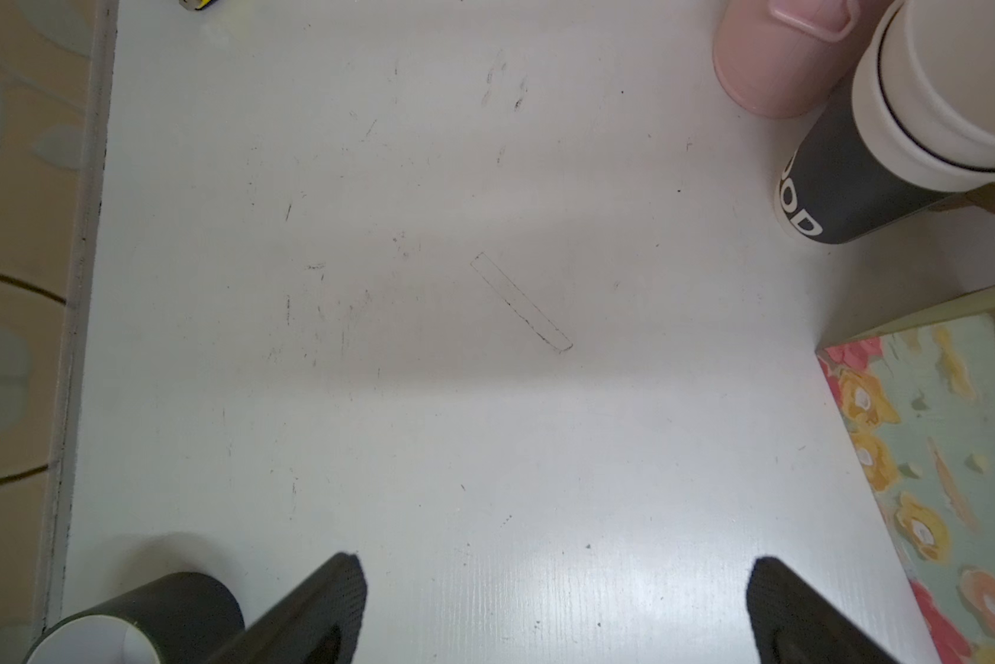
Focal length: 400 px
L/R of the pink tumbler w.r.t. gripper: Right.
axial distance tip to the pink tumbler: 222 mm.
